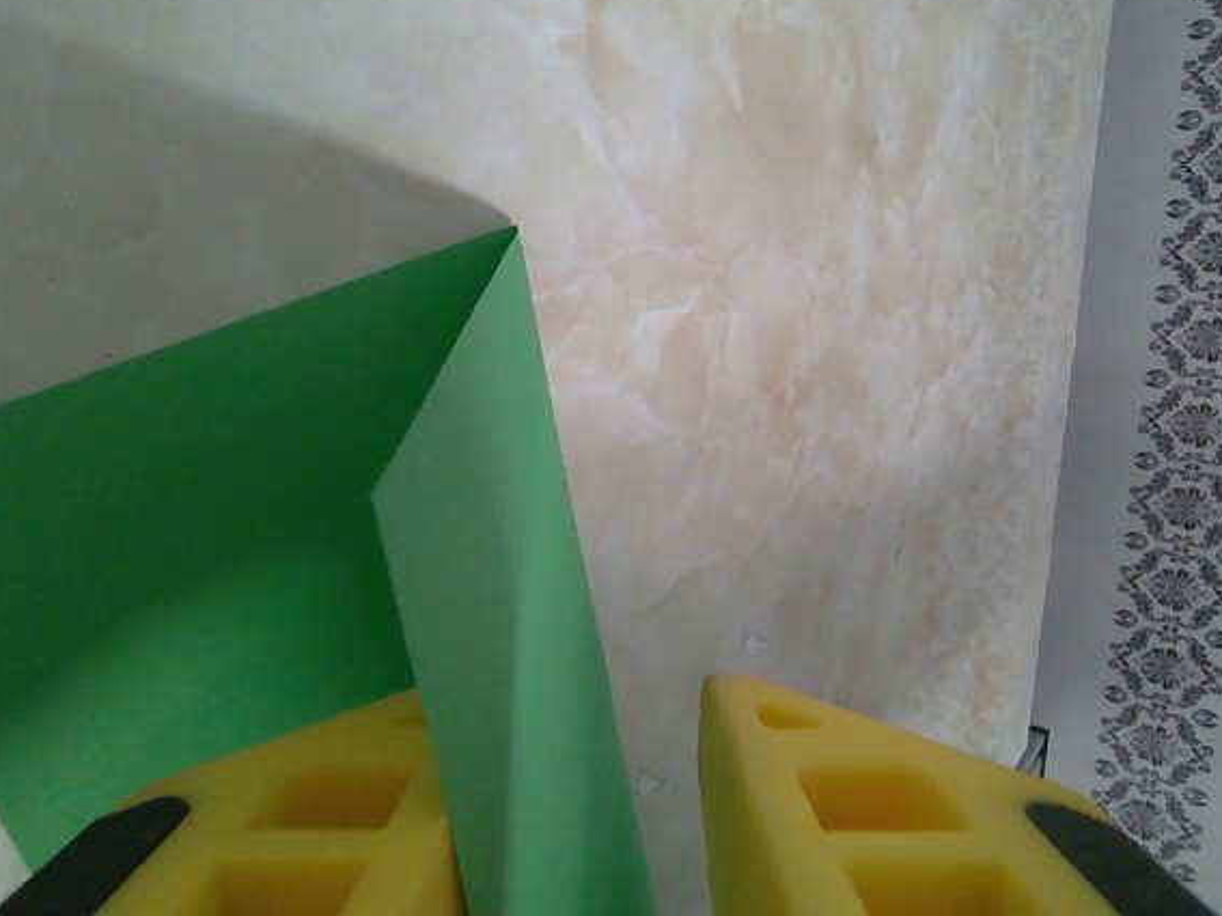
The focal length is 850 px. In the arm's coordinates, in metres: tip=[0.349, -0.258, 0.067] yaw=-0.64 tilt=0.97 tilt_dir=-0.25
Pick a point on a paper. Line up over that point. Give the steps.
Paper: at (182, 550)
Where the gripper would land: (326, 610)
Offset right in the image ≈ -0.020 m
Offset up in the image ≈ 0.014 m
Image right, in the arm's axes = (cos(yaw), sin(yaw)) = (cos(-0.64), sin(-0.64)) = (0.802, -0.597)
Image up, in the arm's axes = (-sin(yaw), cos(yaw)) = (0.597, 0.802)
Move = offset right * image right + offset up * image up = -0.020 * (0.802, -0.597) + 0.014 * (0.597, 0.802) = (-0.008, 0.023) m
Target = tip + move = (0.349, -0.258) + (-0.008, 0.023) = (0.341, -0.235) m
Length of the move = sqrt((-0.008)^2 + 0.023^2) = 0.024 m
Lined up before the move (within 0.02 m)? 0.024 >= 0.02, so no
